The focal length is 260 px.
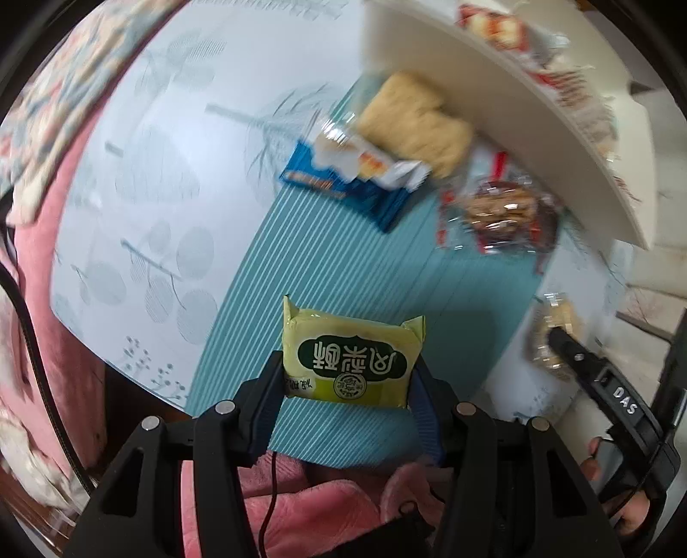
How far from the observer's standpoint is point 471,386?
200 millimetres

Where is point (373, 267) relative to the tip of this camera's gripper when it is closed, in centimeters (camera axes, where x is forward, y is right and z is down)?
(3.7, 2.0, -5.0)

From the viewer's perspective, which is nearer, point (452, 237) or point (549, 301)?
point (452, 237)

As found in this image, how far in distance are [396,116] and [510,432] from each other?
0.513ft

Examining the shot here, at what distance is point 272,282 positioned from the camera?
0.162 metres

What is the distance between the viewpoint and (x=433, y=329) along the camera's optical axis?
7.18 inches

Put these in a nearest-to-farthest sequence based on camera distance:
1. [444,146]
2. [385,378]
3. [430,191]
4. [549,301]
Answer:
[385,378] → [444,146] → [430,191] → [549,301]

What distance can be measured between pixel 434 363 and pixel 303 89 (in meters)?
0.218

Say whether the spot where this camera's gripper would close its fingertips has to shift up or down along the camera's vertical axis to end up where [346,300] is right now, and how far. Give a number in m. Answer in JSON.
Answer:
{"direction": "up", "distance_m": 0.029}

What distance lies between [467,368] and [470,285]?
7.1 centimetres

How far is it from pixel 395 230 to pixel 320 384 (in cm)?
10.9

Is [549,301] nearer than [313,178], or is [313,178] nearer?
[313,178]

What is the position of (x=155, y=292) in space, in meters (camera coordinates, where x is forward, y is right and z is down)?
(0.153, -0.132, 0.001)

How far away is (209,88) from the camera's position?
4.93 inches

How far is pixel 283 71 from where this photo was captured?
12.9cm

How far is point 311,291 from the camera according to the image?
0.166 metres

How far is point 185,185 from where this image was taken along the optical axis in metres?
0.141

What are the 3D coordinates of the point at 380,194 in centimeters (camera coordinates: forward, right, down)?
(15.3, 2.3, -5.9)

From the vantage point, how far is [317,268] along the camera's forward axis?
6.44 inches

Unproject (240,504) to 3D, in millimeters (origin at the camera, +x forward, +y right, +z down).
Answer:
(41, -23, 47)

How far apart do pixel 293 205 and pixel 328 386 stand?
0.108 meters

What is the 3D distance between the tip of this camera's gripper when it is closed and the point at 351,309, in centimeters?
4.8

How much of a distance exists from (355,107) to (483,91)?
0.286ft

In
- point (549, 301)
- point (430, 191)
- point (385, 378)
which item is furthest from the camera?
point (549, 301)

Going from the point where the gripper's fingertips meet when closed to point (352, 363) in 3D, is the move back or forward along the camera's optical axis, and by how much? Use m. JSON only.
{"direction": "back", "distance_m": 0.035}

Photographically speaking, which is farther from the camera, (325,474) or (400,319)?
(325,474)

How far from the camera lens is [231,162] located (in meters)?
0.142
